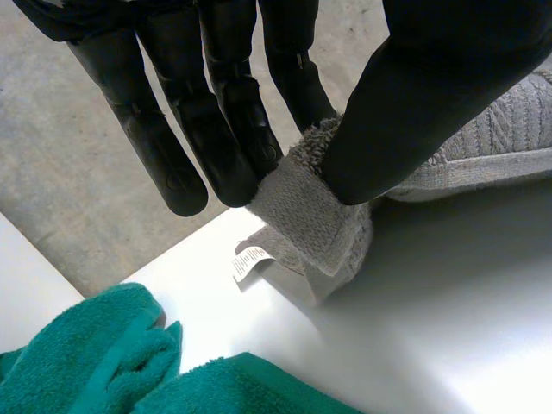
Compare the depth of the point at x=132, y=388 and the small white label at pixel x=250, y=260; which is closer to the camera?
The point at x=132, y=388

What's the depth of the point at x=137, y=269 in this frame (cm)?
61.1 cm

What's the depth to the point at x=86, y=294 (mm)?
593 mm

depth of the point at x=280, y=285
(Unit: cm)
30.3 cm

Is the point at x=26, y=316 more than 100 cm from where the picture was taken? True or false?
False

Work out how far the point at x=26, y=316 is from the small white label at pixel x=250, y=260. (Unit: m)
0.317 m

